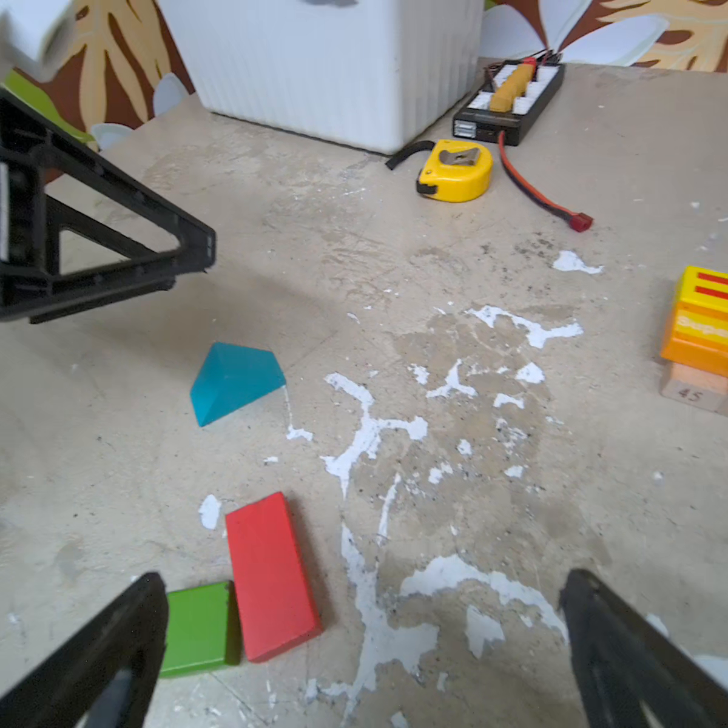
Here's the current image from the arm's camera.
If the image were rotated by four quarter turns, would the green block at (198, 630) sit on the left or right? left
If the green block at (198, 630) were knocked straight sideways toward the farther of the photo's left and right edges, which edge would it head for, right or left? right
